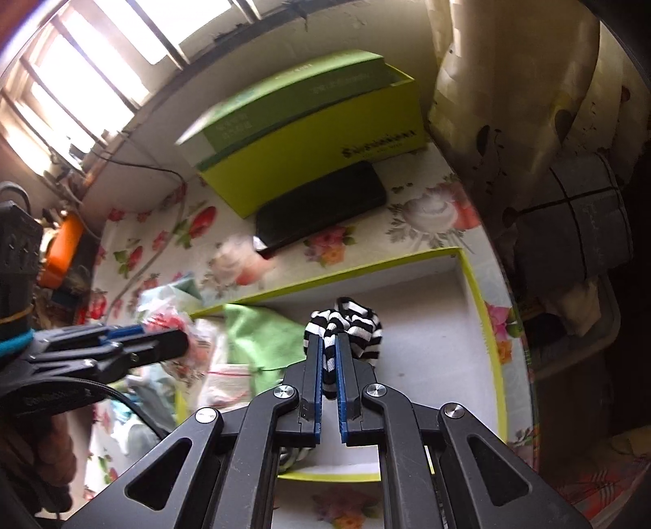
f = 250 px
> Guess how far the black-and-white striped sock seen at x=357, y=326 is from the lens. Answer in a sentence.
That's 5.3 inches.
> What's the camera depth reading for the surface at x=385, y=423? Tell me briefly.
Maybe 2.6 inches.
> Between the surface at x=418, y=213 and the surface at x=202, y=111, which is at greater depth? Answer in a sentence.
The farther one is the surface at x=202, y=111.
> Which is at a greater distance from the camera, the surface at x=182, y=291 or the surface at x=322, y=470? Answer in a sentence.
That would be the surface at x=182, y=291.
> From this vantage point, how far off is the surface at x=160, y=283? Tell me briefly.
Close to 14.3 inches.
